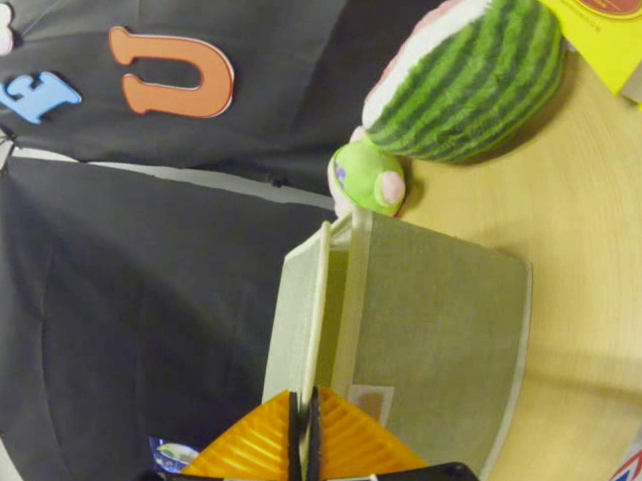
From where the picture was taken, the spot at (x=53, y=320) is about 78.1 cm away.
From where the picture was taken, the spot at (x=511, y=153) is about 28.9 cm away.
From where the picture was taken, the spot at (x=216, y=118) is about 73.3 cm away.
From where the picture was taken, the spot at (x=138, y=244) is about 90.5 cm away.
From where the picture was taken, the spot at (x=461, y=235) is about 35.9 cm away.
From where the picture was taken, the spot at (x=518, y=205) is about 27.6 cm away.
